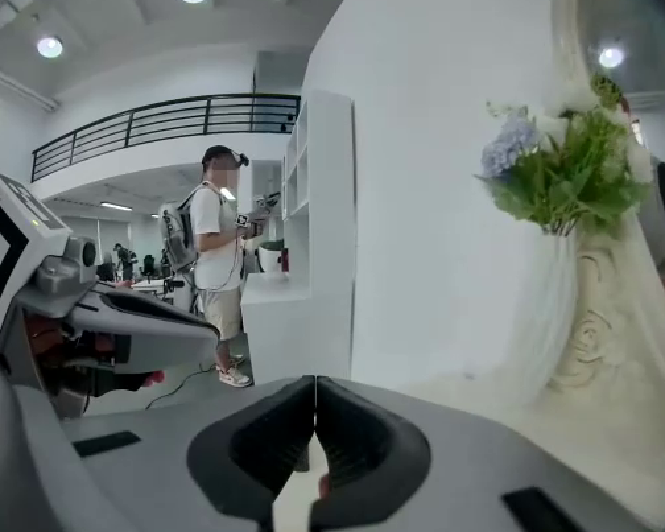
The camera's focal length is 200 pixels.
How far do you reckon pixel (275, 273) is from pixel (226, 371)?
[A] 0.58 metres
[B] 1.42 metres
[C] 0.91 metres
C
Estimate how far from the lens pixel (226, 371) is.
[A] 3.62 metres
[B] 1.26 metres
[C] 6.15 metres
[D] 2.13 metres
B
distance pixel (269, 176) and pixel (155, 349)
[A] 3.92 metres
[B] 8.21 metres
A
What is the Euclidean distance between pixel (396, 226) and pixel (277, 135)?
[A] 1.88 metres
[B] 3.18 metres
B
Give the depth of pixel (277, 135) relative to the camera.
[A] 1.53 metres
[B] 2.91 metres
B
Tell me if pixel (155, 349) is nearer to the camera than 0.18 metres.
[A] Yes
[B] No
A
